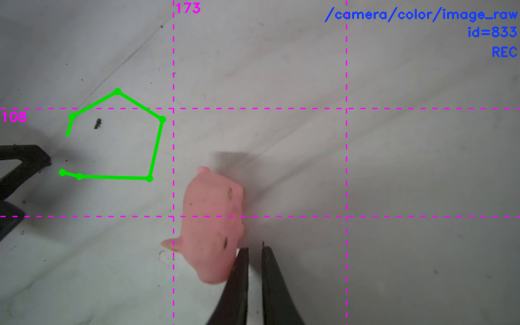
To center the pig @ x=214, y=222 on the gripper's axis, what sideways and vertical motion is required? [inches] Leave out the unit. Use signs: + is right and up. -1, 1
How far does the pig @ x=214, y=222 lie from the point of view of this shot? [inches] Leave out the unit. 3
